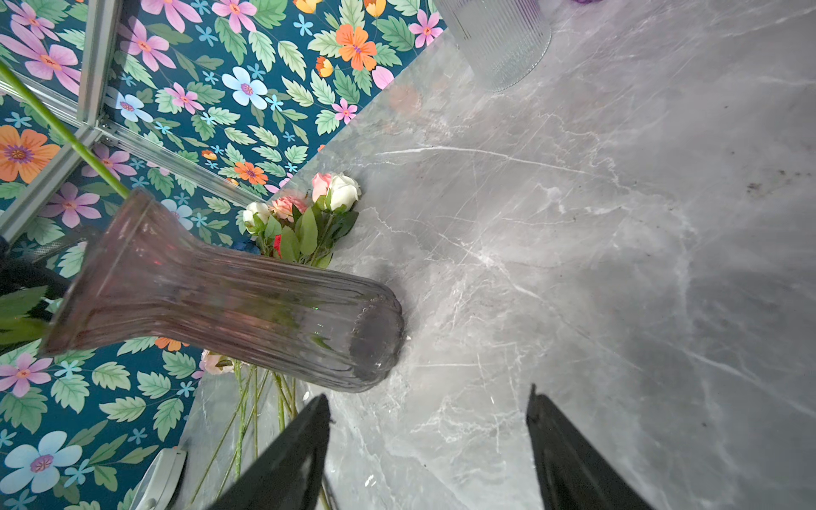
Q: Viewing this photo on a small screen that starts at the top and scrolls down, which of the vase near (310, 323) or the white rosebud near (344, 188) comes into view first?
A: the white rosebud
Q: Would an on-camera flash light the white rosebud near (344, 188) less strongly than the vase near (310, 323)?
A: yes
